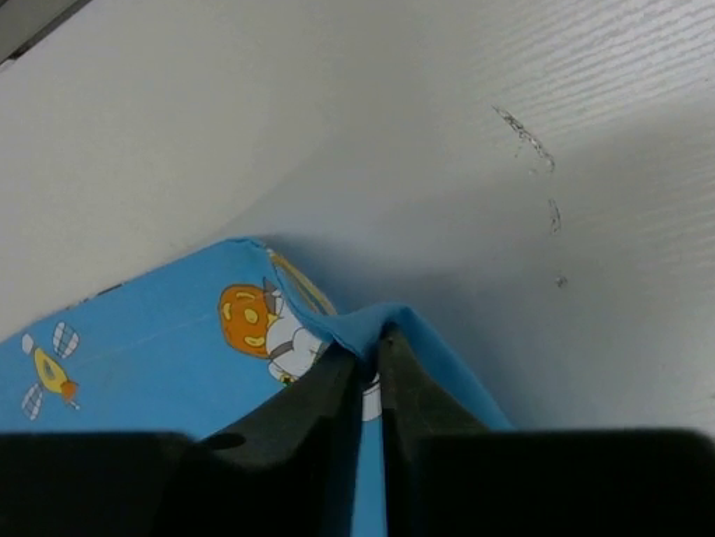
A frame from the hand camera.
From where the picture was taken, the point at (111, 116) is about 0.256 meters away.
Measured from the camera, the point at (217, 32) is 0.222 meters away.
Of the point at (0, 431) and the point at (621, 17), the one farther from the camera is the point at (0, 431).
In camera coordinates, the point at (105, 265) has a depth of 0.280 meters.
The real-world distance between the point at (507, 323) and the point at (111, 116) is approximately 0.197 meters.
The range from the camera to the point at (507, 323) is 0.196 meters.
